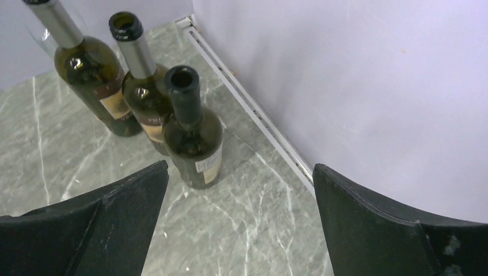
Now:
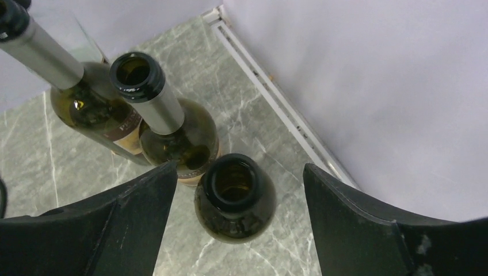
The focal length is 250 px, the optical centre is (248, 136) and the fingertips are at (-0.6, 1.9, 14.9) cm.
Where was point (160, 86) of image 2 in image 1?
[139, 34]
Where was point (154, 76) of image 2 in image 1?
[136, 26]
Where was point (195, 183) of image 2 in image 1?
[162, 138]
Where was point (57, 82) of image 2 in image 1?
[63, 42]
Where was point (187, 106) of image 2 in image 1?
[158, 65]
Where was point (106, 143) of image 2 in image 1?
[93, 104]
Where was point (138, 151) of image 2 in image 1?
[119, 115]
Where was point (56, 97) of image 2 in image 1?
[59, 55]
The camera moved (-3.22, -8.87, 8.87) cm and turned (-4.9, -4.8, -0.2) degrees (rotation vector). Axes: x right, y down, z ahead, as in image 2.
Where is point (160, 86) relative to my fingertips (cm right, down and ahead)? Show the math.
Same point in image 1: (139, 34)
Lens distortion: small
With the camera's turn undone = (139, 34) rotated by (4.9, 4.8, 0.2) degrees = (160, 12)
Shift in y = 12 - 86 = -74 px
Pixels from centre = 12 - 136 = -124 px
Depth = (focal length * move down - pixels from centre * move ahead) / shift = (250 * (-8.87) - (-124) * 8.87) / (-74) = (-2217.5 - (-1099.88)) / (-74) = -1117.62 / (-74) = 15.1 cm
Right of the camera = (x - centre x) * depth / focal length = (160 - 248) * 15.1 / 250 = -5.3 cm
Down from the camera = (y - centre y) * depth / focal length = (86 - 136) * 15.1 / 250 = -3.0 cm
Offset = (right, down, depth) - fingertips = (-5.3, -3.0, 15.1) - (-0.6, 1.9, 14.9) = (-4.7, -4.9, 0.2) cm
Is that point where the fingertips would close? no
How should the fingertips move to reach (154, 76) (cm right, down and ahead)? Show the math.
Same point in image 1: (136, 26)
Lens distortion: small
With the camera's turn undone = (136, 26) rotated by (4.9, 4.8, 0.2) degrees = (157, 3)
Shift in y = 3 - 76 = -73 px
Pixels from centre = 3 - 136 = -133 px
Depth = (focal length * move down - pixels from centre * move ahead) / shift = (250 * (-8.87) - (-133) * 8.87) / (-73) = (-2217.5 - (-1179.71)) / (-73) = -1037.79 / (-73) = 14.2 cm
Right of the camera = (x - centre x) * depth / focal length = (154 - 248) * 14.2 / 250 = -5.3 cm
Down from the camera = (y - centre y) * depth / focal length = (76 - 136) * 14.2 / 250 = -3.4 cm
Offset = (right, down, depth) - fingertips = (-5.3, -3.4, 14.2) - (-0.6, 1.9, 14.9) = (-4.7, -5.3, -0.7) cm
Is that point where the fingertips would close? no
